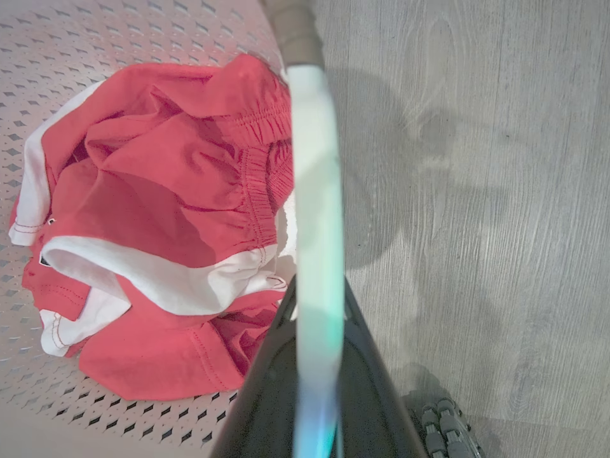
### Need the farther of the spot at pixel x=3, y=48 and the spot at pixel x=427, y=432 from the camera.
spot at pixel x=427, y=432

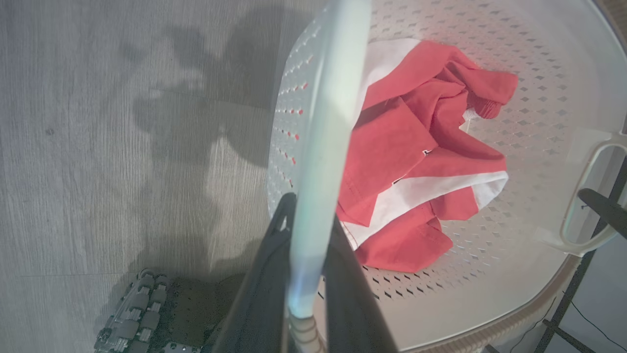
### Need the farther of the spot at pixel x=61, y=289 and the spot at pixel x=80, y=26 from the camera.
spot at pixel x=61, y=289

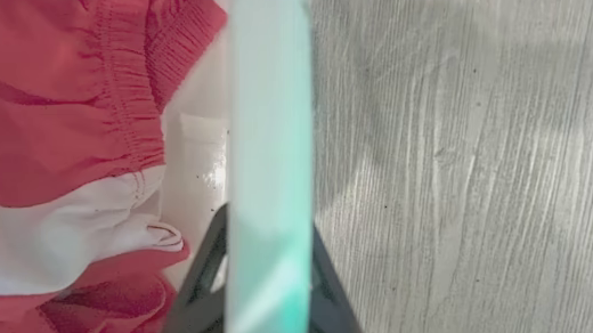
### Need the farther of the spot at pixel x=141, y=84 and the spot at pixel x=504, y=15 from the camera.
spot at pixel x=504, y=15

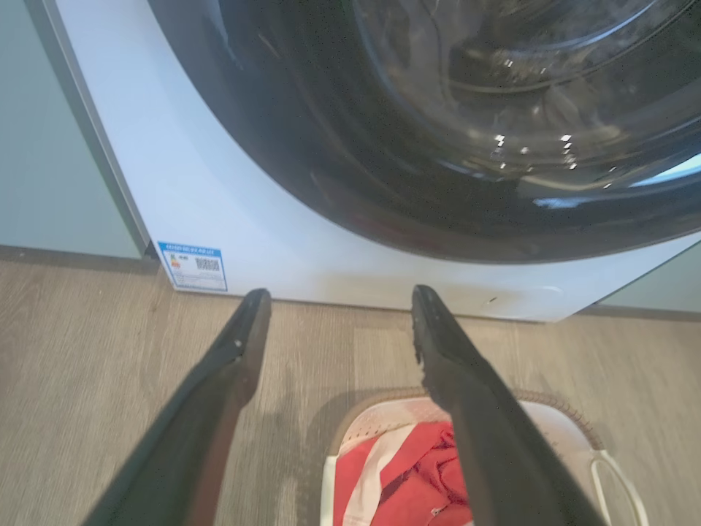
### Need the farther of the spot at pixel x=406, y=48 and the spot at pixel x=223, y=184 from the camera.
spot at pixel x=223, y=184

